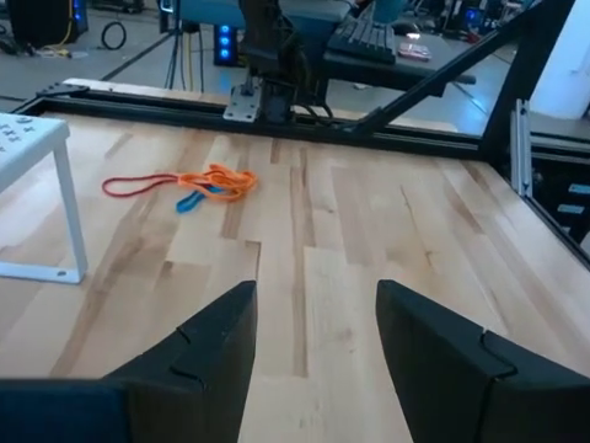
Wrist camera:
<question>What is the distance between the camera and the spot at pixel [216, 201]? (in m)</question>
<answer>0.461 m</answer>
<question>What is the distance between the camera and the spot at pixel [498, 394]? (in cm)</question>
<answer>5.8 cm</answer>
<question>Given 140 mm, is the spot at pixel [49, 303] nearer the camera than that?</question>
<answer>no</answer>
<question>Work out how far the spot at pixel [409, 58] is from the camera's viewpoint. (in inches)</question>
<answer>38.6 in</answer>
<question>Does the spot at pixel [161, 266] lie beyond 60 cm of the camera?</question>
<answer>no</answer>
